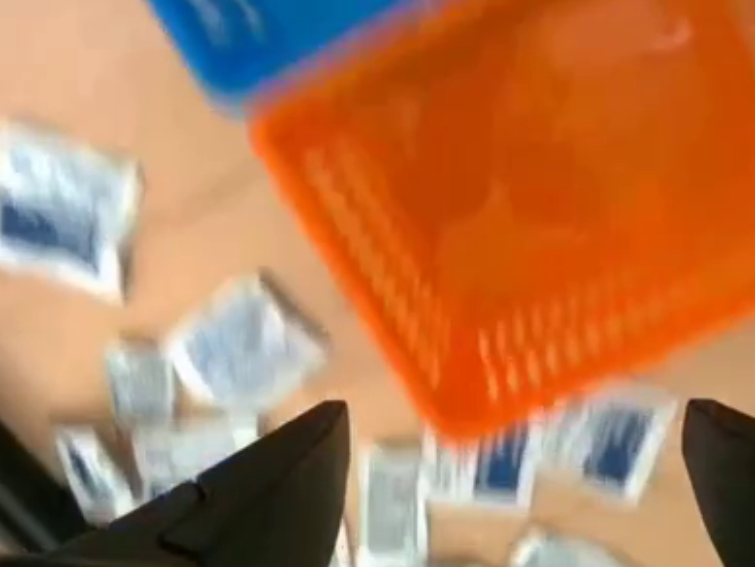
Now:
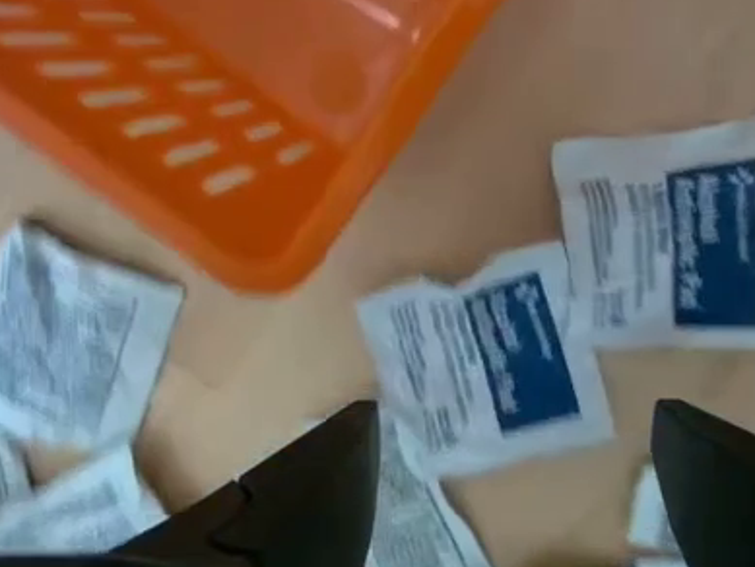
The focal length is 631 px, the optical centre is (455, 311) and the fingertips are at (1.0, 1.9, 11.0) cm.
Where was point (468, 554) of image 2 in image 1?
[421, 541]
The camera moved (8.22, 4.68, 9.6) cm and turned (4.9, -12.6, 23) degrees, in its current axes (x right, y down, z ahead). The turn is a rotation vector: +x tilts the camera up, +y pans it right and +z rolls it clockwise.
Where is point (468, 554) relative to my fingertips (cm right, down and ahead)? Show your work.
Same point in image 1: (421, 541)
Lens distortion: small
With the camera's turn undone = (421, 541) rotated by (-4.9, 12.6, -23) degrees = (669, 577)
Parallax in x = 669 - 468 = 201 px
Pixels from centre = 669 - 455 = 214 px
Depth = (focal length · move right - pixels from centre · move ahead) / parallax = (631 · 8.22 - 214 · 9.6) / 201 = (5186.82 - 2054.4) / 201 = 3132.42 / 201 = 15.6 cm
Right of the camera = (x - centre x) · depth / focal length = (468 - 455) · 15.6 / 631 = 0.3 cm
Down from the camera = (y - centre y) · depth / focal length = (554 - 311) · 15.6 / 631 = 6.0 cm
From the fingertips = (right, down, depth) - fingertips = (0.3, 6.0, 15.6) - (1.0, 1.9, 11.0) = (-0.7, 4.1, 4.6) cm
Between the fingers? no
